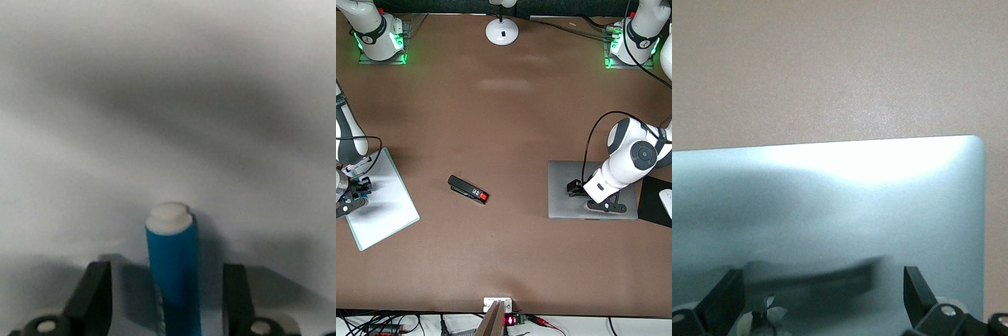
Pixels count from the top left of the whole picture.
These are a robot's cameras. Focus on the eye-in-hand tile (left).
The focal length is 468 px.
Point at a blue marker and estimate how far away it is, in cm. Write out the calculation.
Position in the image: (177, 314)
Edge pixels: (158, 307), (200, 305)
Span in pixels = sqrt((200 - 158)^2 + (307 - 305)^2) = 42 px
Actual span ≈ 1.4 cm
Distance = focal length * actual span / span in pixels = 468 * 1.4 / 42 = 15.6 cm
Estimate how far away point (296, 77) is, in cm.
15.0
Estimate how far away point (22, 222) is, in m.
0.164
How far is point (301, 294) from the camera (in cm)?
16.6
